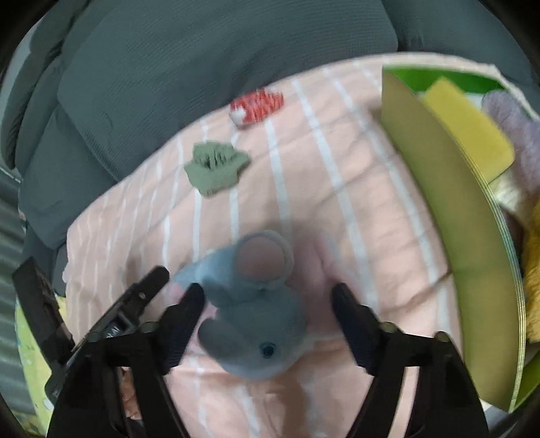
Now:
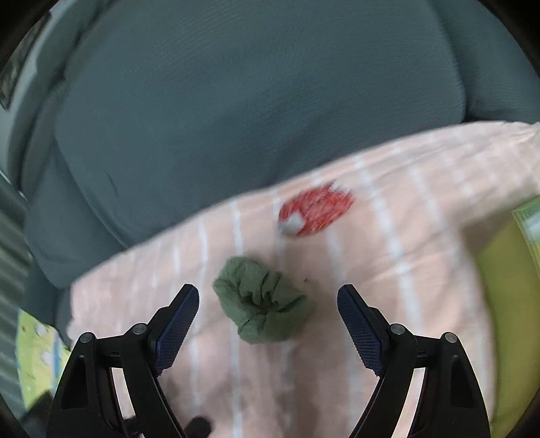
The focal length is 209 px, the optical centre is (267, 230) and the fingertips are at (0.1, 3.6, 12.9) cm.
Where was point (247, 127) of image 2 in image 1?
[210, 63]
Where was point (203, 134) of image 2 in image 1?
[180, 71]
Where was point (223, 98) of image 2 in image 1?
[194, 46]
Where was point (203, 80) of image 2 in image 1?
[180, 35]
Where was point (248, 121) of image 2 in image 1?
[211, 59]
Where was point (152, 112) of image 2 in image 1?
[143, 61]
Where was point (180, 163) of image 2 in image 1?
[164, 94]
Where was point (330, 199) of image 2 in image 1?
[265, 97]
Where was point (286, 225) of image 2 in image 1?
[233, 115]
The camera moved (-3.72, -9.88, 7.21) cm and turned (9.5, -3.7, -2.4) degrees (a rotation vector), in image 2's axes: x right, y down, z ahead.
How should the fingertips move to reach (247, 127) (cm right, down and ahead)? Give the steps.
Match in image 1: (210, 63)
Lens distortion: too large to triangulate
Estimated depth ≈ 18.4 cm
Right of the camera ≈ -2.0 cm
Down from the camera ≈ -10.0 cm
Offset = (right, down, depth) - fingertips = (-2.0, -10.0, 18.4) - (0.1, 3.6, 12.9) = (-2.1, -13.6, 5.5) cm
If I closed now, would that point be between the fingertips? no
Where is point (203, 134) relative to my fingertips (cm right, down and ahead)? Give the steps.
Match in image 1: (180, 71)
Lens distortion: too large to triangulate
Estimated depth ≈ 19.0 cm
Right of the camera ≈ -6.6 cm
Down from the camera ≈ -9.8 cm
Offset = (right, down, depth) - fingertips = (-6.6, -9.8, 19.0) - (0.1, 3.6, 12.9) = (-6.7, -13.4, 6.1) cm
If I closed now, would that point be between the fingertips? no
